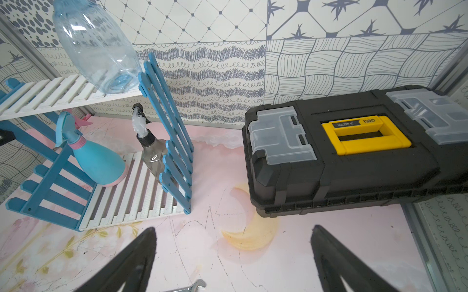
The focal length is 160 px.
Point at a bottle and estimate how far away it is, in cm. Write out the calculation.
Location: (96, 45)
Edges: (71, 59), (118, 26)
Apparent size = sqrt((118 - 71)^2 + (59 - 26)^2) = 57 px
True size: about 8.1 cm
Depth = focal length * true size / apparent size = 160 * 8.1 / 57 = 22.7 cm
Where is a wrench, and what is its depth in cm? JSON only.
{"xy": [199, 283], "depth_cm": 33.3}
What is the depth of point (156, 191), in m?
0.451
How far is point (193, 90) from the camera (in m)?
0.543
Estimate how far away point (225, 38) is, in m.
0.404
